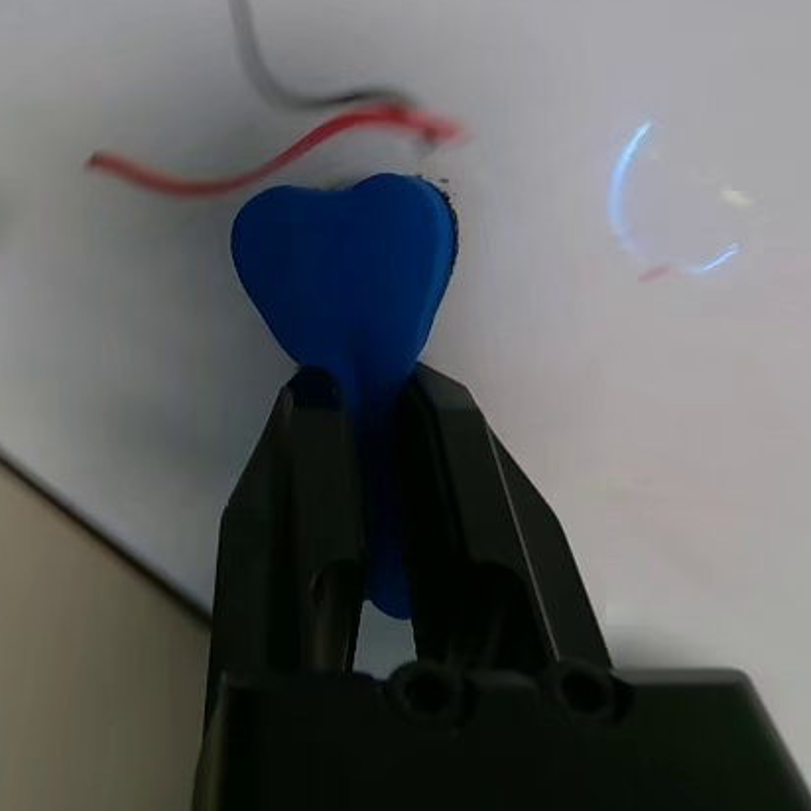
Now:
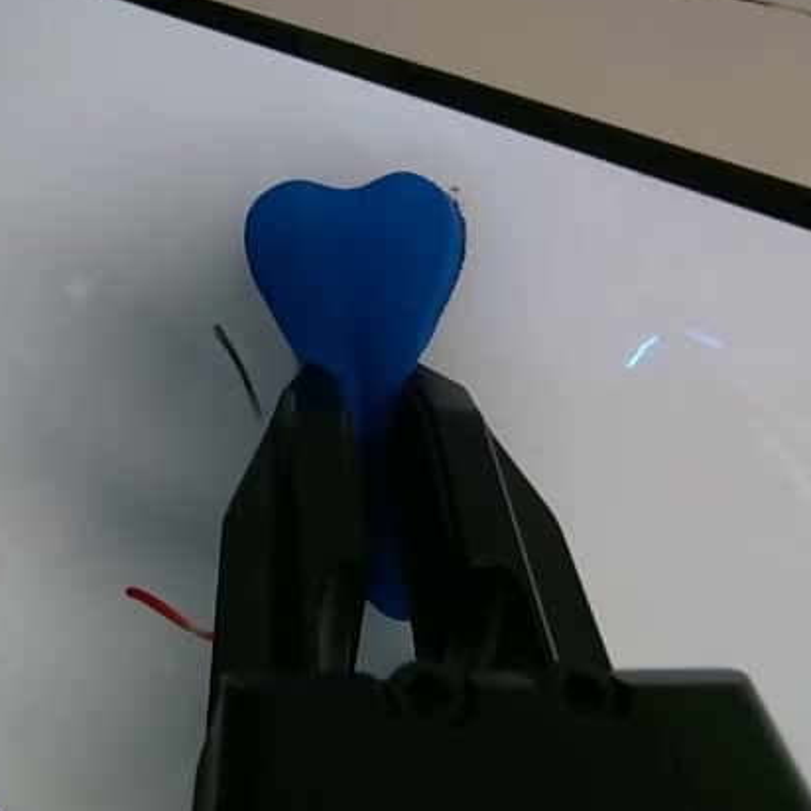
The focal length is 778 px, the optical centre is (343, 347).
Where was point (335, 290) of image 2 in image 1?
moved
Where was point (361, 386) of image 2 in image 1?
moved
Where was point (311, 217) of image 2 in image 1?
moved
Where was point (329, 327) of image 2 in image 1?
moved
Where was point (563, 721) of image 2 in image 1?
on the gripper
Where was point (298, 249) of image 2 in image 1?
moved
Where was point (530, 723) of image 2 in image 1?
on the gripper
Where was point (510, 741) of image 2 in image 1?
on the gripper
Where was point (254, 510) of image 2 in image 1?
on the gripper
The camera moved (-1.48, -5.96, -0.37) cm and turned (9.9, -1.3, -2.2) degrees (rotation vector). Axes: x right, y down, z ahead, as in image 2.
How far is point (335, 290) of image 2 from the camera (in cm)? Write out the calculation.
Match in image 1: it moved, so can't triangulate
Depth by eye ≈ 12.1 cm
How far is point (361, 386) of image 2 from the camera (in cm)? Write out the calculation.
Match in image 1: it moved, so can't triangulate
Depth by eye ≈ 12.0 cm
